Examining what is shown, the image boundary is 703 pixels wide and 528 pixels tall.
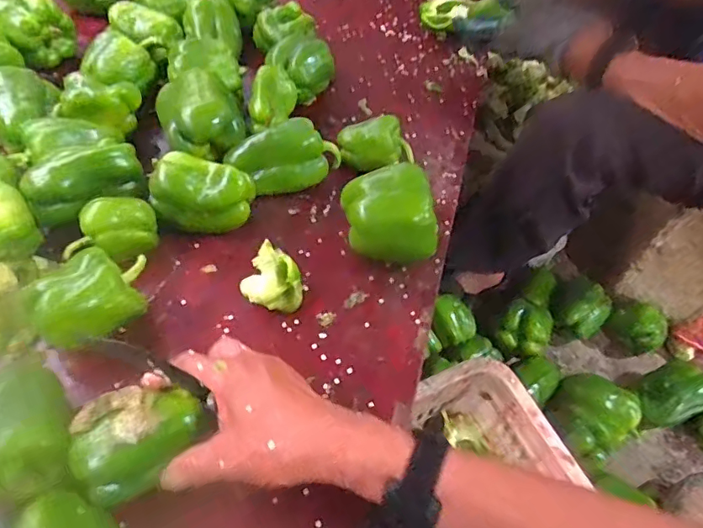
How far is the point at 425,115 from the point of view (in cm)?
74.4

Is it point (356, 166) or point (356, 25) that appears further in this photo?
point (356, 25)

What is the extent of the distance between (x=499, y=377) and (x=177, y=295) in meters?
0.362

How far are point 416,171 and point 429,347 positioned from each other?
38.3cm

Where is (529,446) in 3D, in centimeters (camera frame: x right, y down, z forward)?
(19.7, 20.1, 59.0)

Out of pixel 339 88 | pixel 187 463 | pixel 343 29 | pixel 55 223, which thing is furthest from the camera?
pixel 343 29

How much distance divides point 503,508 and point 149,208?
0.431 meters

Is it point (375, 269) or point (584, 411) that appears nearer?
point (375, 269)

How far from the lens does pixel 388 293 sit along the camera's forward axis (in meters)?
0.553

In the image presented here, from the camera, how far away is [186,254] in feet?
1.900

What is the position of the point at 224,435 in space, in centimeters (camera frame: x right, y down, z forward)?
(-9.0, 12.1, 37.7)

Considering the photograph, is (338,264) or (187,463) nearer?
(187,463)

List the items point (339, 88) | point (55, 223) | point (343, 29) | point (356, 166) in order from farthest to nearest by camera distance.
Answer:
point (343, 29) > point (339, 88) > point (356, 166) > point (55, 223)

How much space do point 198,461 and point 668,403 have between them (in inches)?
30.06

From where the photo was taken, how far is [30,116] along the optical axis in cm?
60.9

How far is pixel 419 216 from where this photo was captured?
0.519 meters

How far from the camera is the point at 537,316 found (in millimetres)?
869

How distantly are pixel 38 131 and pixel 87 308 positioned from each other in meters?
0.255

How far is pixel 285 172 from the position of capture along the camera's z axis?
60.4 centimetres

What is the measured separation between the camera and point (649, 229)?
34.30 inches

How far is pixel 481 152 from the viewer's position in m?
0.942

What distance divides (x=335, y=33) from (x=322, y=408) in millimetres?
685

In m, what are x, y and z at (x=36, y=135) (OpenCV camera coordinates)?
(-0.341, -0.139, 0.578)
